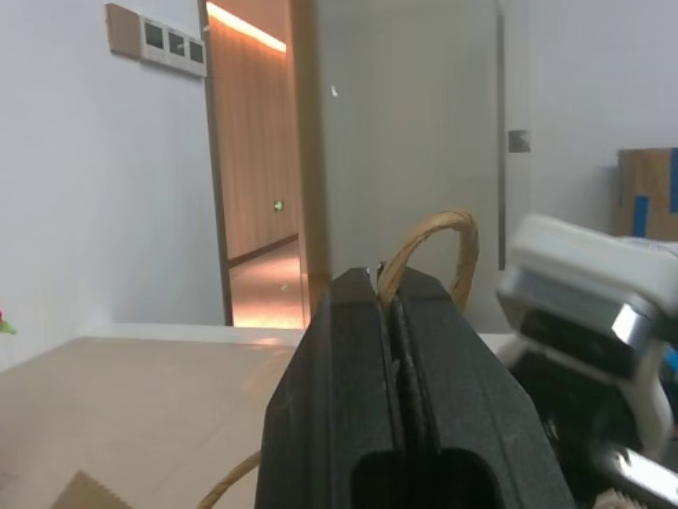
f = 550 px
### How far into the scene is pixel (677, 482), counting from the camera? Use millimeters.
Its depth is about 156 millimeters.

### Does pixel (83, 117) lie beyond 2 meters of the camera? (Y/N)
N

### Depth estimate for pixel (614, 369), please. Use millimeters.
Pixel (614, 369) sits about 159 millimeters away.

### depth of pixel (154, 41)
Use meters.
Estimated at 1.093 meters.

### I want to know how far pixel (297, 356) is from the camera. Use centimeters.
About 7.2 centimeters.

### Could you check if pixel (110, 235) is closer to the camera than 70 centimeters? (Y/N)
N

